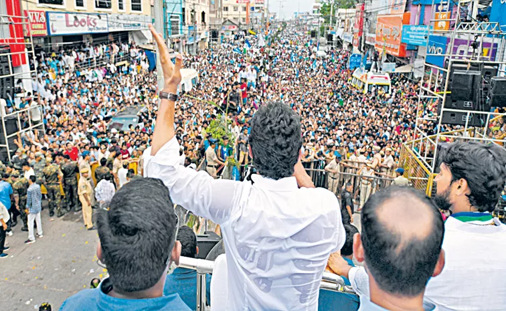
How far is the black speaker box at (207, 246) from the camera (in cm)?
343.2
